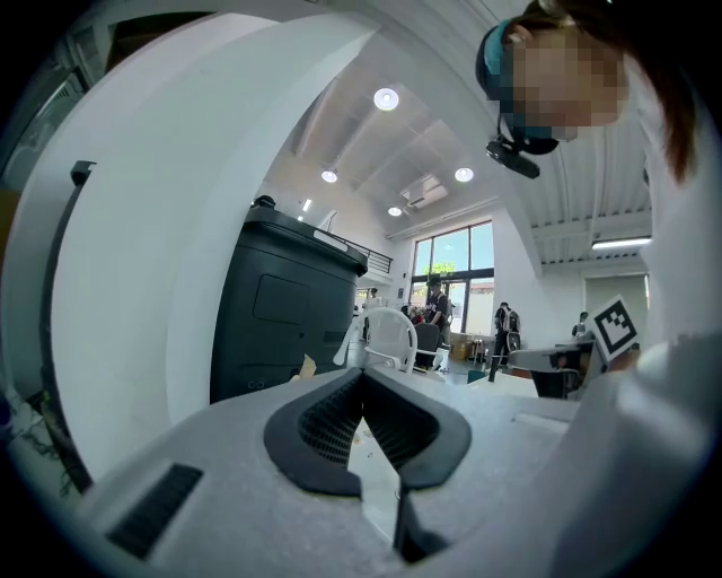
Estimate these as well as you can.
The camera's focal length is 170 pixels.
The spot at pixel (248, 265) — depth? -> 41.7 cm
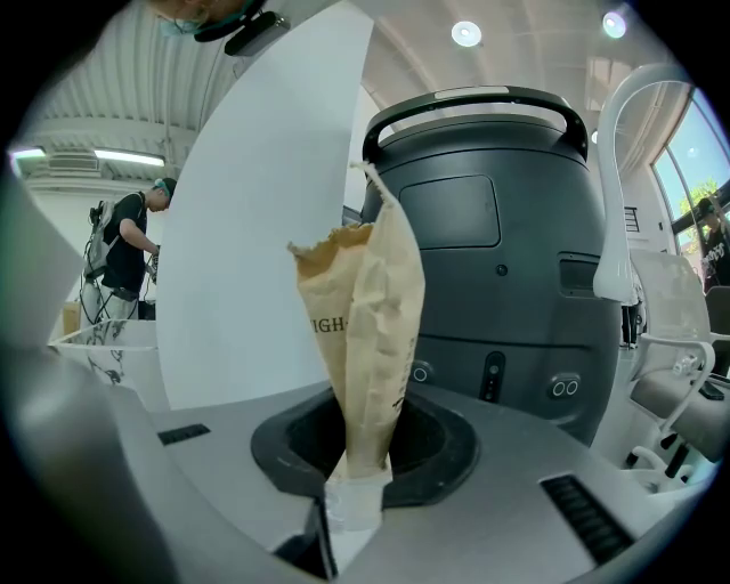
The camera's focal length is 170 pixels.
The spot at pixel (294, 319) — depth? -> 23.4 cm
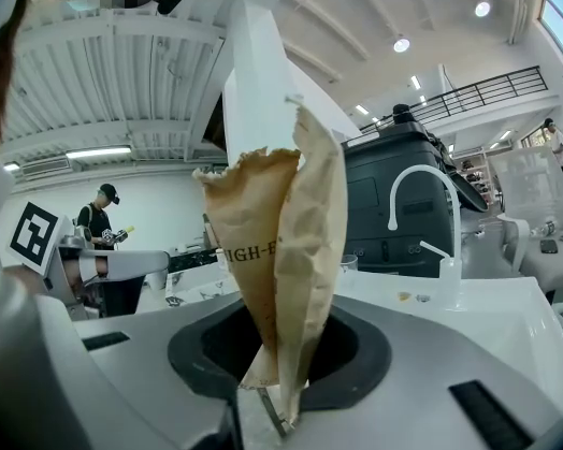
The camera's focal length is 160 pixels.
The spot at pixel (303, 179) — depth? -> 6.1 cm
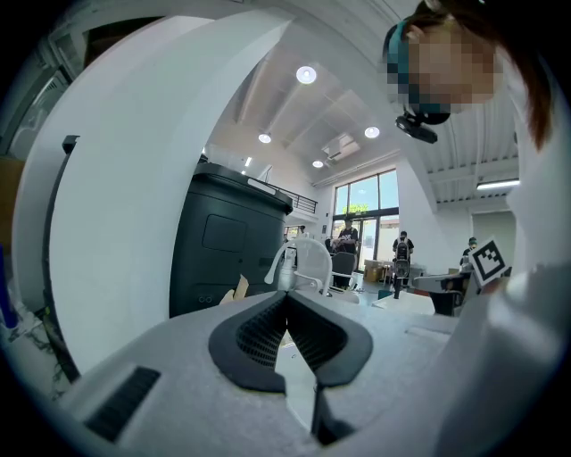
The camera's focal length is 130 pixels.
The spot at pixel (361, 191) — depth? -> 599.1 cm
